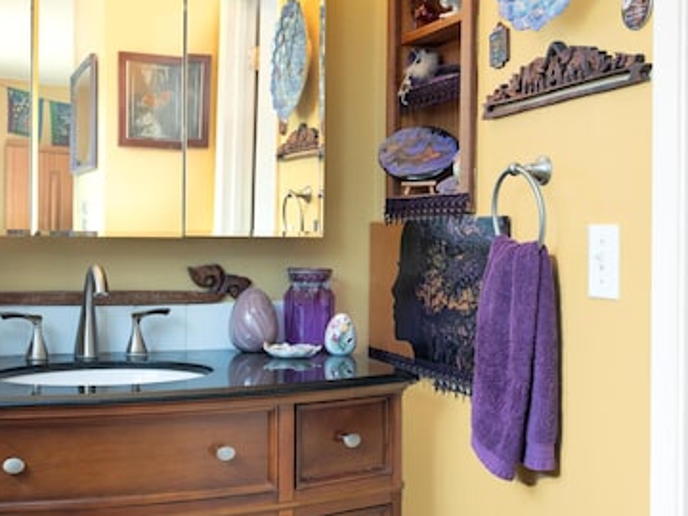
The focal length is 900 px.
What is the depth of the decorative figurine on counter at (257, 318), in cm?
224.2
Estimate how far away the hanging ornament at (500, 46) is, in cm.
184.8
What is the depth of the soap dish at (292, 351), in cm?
217.6
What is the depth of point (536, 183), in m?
1.687
